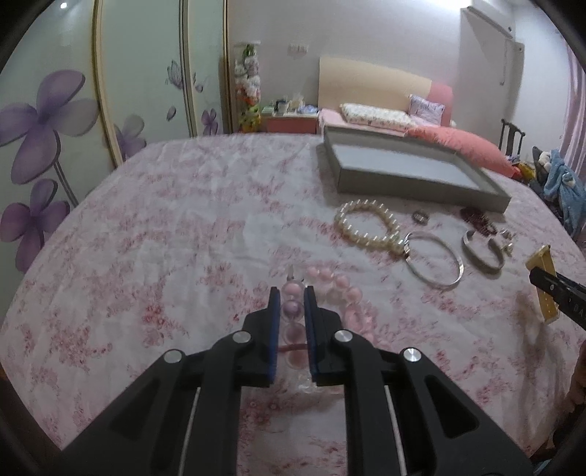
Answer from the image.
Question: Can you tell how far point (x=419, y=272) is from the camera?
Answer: 18.1 centimeters.

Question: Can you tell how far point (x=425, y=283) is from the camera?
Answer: 17.1 centimeters.

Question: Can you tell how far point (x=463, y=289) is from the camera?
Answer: 16.4 centimeters.

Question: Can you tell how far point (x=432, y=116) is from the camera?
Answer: 171.0 centimeters.

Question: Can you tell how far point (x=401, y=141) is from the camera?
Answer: 40.3 centimeters.

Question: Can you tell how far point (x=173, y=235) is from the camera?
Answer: 20.9 centimeters.

